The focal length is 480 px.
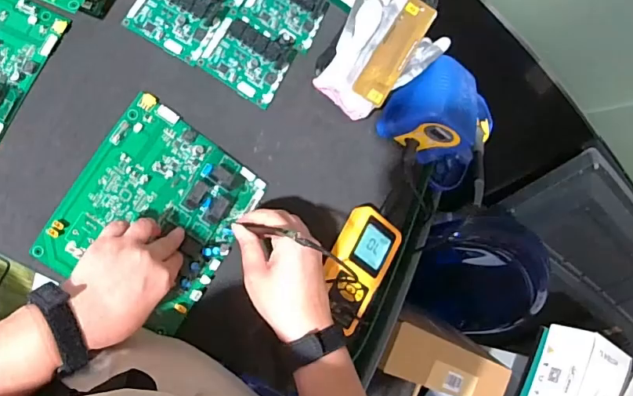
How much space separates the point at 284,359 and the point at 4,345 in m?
0.237

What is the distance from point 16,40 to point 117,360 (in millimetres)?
340

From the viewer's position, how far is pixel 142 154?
0.466 m

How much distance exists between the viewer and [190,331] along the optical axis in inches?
18.93

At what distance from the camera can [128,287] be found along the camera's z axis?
34.9cm

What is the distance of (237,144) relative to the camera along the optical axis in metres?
0.522

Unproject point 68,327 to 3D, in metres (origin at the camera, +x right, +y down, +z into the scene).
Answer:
(-0.174, 0.092, 0.300)

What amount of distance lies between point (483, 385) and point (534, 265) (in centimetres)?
23.4

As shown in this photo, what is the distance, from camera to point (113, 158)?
1.480ft

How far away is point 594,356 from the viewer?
0.812m

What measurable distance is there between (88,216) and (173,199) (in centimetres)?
8.9

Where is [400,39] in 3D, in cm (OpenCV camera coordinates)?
(10.9, -19.2, 56.3)

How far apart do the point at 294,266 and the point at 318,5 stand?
342 mm

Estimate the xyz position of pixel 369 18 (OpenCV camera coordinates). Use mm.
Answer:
(73, -216, 556)

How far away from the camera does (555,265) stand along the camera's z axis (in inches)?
43.99

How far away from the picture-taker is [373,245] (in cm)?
56.7

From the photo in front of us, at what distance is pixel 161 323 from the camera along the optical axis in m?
0.464
